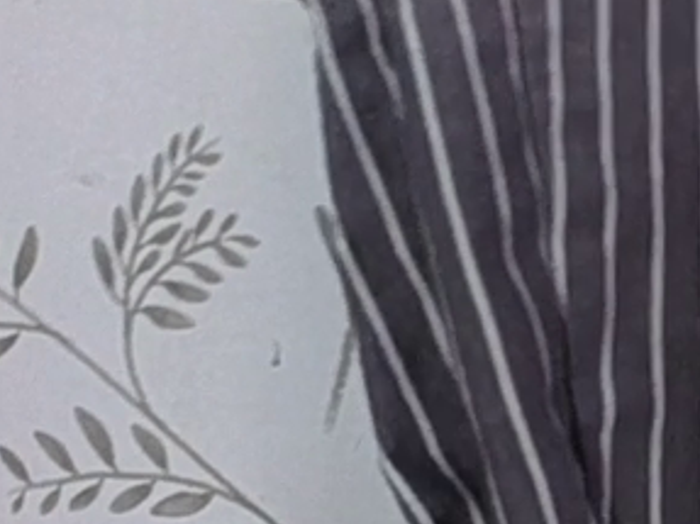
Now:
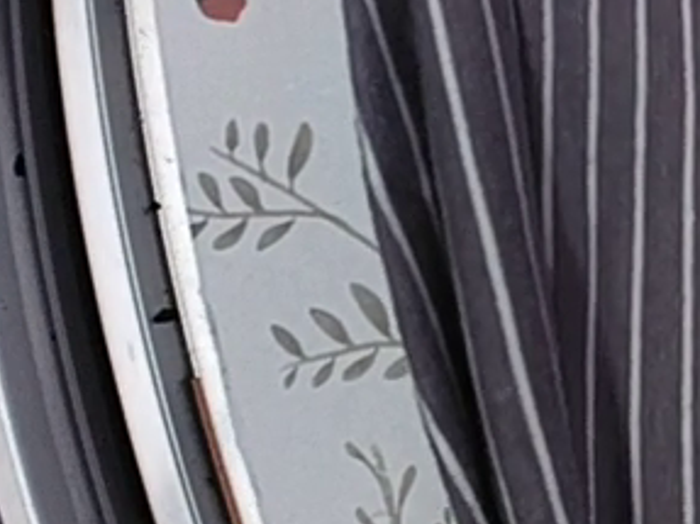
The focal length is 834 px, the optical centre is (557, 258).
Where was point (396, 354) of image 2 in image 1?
[120, 486]
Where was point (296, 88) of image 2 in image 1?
[25, 187]
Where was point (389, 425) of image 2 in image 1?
out of view
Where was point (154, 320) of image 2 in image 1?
out of view
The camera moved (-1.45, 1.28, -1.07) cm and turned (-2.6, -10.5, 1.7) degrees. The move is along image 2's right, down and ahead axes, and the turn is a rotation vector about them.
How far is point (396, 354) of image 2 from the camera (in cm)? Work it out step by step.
Same point in image 1: (120, 486)
Lens distortion: too large to triangulate
Depth by eye ≈ 11.5 cm
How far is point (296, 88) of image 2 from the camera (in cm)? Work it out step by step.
Same point in image 1: (25, 187)
Lens distortion: too large to triangulate
Depth by eye ≈ 11.7 cm
